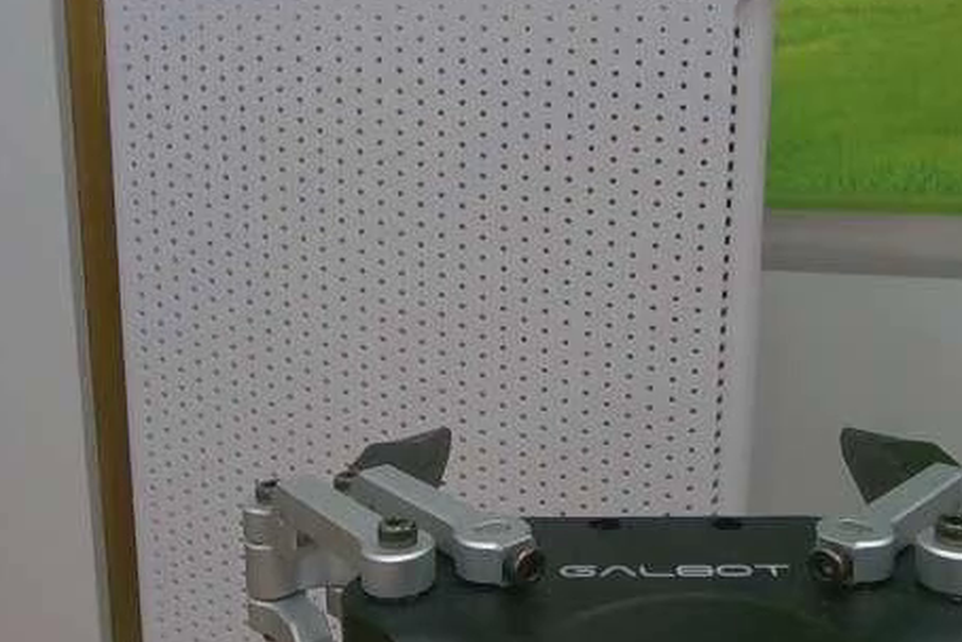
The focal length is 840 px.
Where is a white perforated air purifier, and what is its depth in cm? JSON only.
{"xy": [439, 130], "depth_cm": 64.5}
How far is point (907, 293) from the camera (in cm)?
111.7
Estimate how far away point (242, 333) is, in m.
0.699
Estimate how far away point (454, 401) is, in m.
0.675
